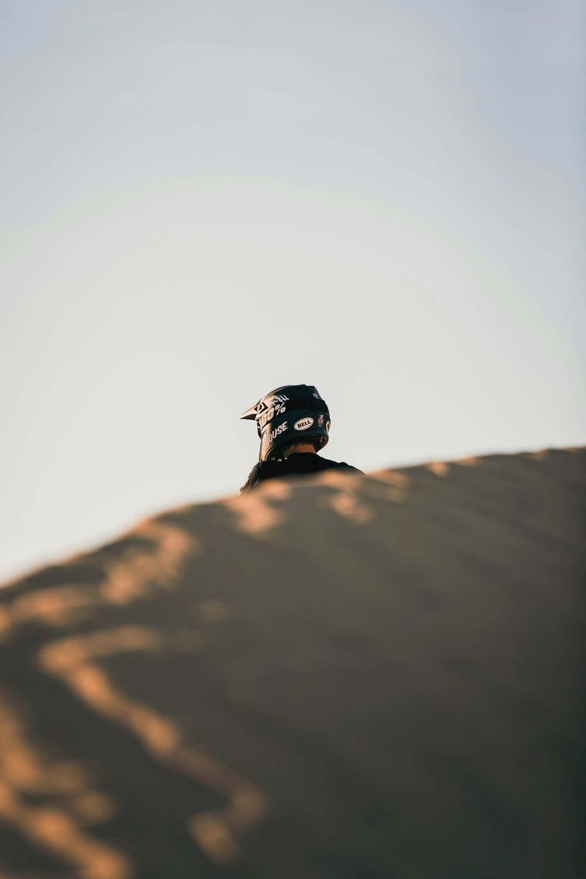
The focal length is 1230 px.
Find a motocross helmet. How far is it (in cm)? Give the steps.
Pixel: (289, 419)
Opposite edges: (256, 430), (327, 406)
Apparent size = sqrt((327 - 256)**2 + (430 - 406)**2) = 75 px
Actual size ~ 28.8 cm
Depth = focal length * actual size / apparent size = 1230 * 28.8 / 75 = 472.3 cm
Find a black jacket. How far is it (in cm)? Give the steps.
Pixel: (292, 467)
Opposite edges: (249, 474), (361, 470)
Apparent size = sqrt((361 - 249)**2 + (474 - 470)**2) = 112 px
Actual size ~ 37.5 cm
Depth = focal length * actual size / apparent size = 1230 * 37.5 / 112 = 411.8 cm
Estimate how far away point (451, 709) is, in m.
2.329
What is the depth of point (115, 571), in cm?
251.5
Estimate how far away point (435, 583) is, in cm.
251.0
